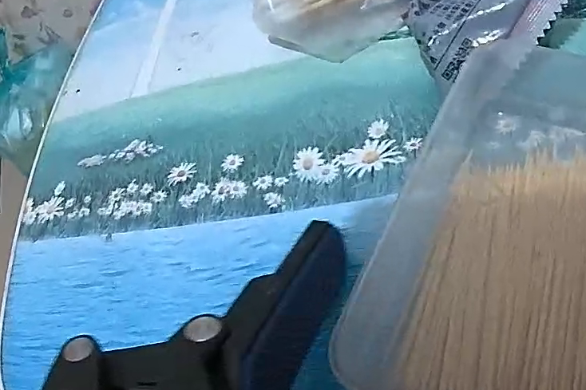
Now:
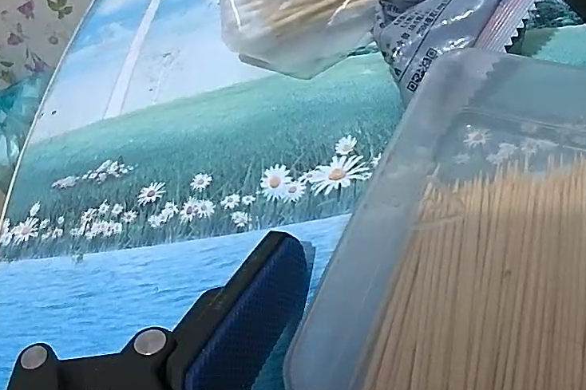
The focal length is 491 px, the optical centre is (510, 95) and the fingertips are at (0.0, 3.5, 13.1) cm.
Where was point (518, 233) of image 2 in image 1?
[547, 218]
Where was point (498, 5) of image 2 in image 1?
out of view
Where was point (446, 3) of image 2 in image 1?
out of view
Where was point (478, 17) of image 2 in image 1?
[513, 9]
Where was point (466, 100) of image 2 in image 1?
[498, 88]
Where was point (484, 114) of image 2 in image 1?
[514, 102]
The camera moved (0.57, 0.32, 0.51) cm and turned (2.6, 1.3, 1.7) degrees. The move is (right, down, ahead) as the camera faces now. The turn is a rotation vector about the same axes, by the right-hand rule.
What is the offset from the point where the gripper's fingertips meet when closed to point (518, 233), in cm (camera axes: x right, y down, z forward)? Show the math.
In image 1: (547, 218)
Lens distortion: small
With the camera's turn undone = (547, 218) rotated by (-2.6, -1.3, -1.7) degrees = (540, 241)
Parallax in x = 540 − 518 = 22 px
Pixels from centre = 540 − 510 = 30 px
Depth = (focal length × move right − pixels from centre × move ahead) ÷ parallax = (491 × 0.57 − 30 × 0.51) ÷ 22 = (279.87 − 15.3) ÷ 22 = 264.57 ÷ 22 = 12.0 cm
Right of the camera = (x − centre x) × depth ÷ focal length = (518 − 510) × 12.0 ÷ 491 = 0.2 cm
Down from the camera = (y − centre y) × depth ÷ focal length = (233 − 95) × 12.0 ÷ 491 = 3.4 cm
From the fingertips = (right, down, depth) − fingertips = (0.2, 3.4, 12.0) − (0.0, 3.5, 13.1) = (0.2, -0.1, -1.1) cm
If I closed now, would that point be between the fingertips? yes
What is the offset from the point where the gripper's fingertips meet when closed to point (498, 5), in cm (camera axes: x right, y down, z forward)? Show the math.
In image 1: out of view, so can't triangulate
Depth by eye ≈ 13.2 cm
Right of the camera = (x − centre x) × depth ÷ focal length = (498 − 510) × 13.2 ÷ 491 = -0.3 cm
Down from the camera = (y − centre y) × depth ÷ focal length = (5 − 95) × 13.2 ÷ 491 = -2.4 cm
From the fingertips = (right, down, depth) − fingertips = (-0.3, -2.4, 13.2) − (0.0, 3.5, 13.1) = (-0.3, -5.9, 0.1) cm
If I closed now, would that point be between the fingertips? no
